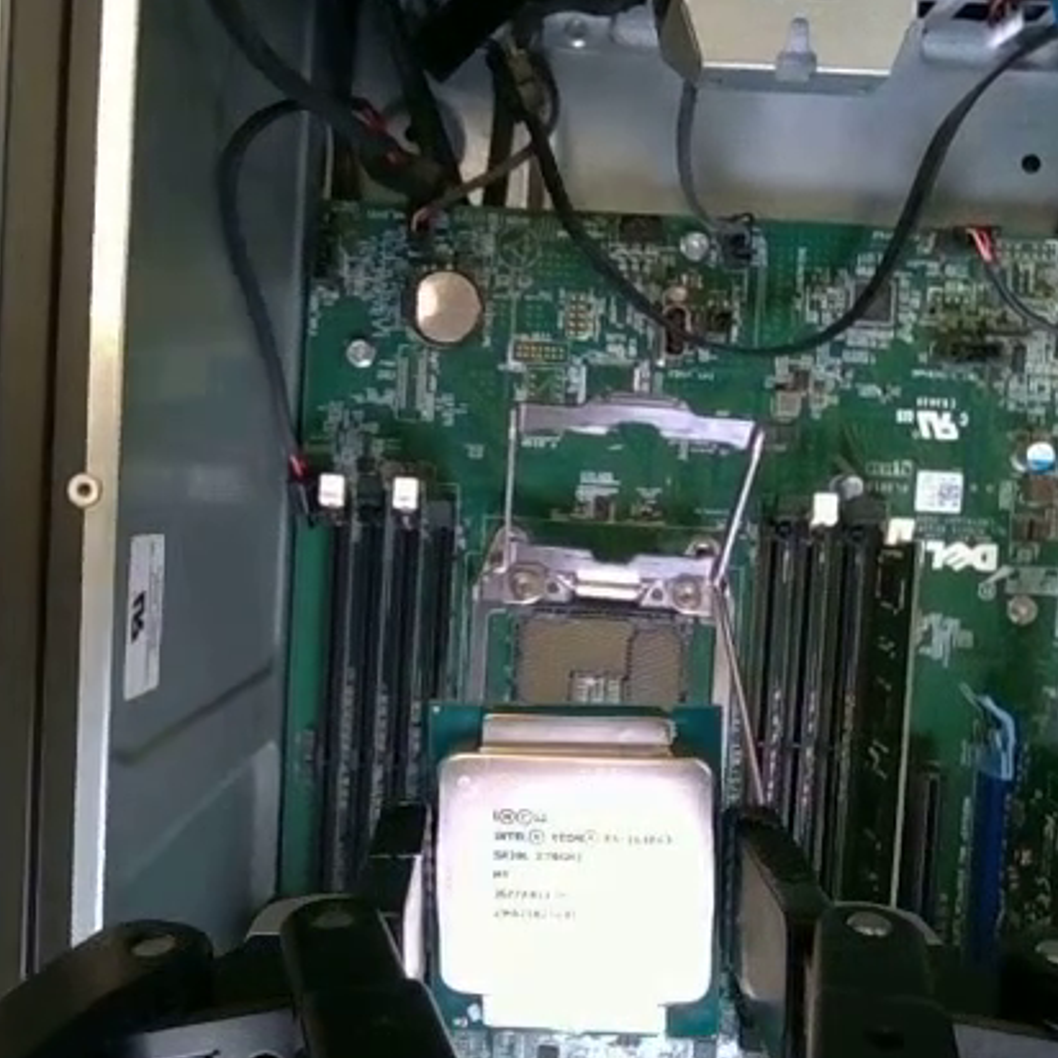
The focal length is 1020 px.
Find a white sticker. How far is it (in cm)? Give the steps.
Location: (142, 656)
Edge pixels: (143, 535), (143, 692)
Span in the image = 692 − 535 = 157 px
Actual span ≈ 3.0 cm
Distance = focal length × actual span / span in the image = 1020 × 3.0 / 157 = 19.5 cm
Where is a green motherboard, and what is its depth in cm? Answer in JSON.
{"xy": [959, 424], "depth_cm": 28.8}
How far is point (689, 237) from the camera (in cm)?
28.7
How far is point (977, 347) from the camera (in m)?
0.279
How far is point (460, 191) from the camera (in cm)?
26.3
